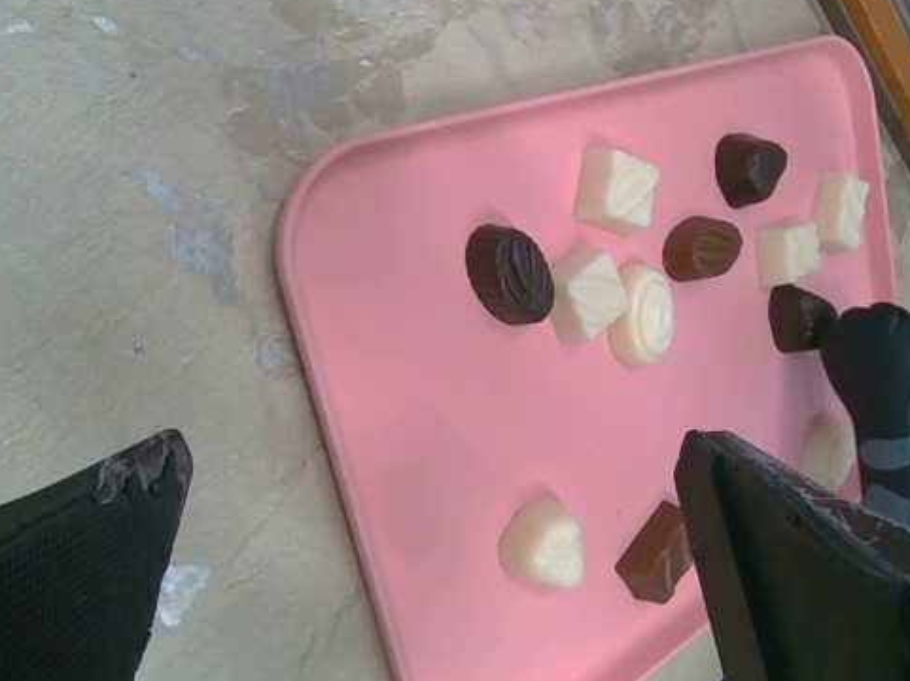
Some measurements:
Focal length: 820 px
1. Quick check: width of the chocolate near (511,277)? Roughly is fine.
3 centimetres
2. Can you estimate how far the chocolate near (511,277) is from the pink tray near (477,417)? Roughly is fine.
5 centimetres
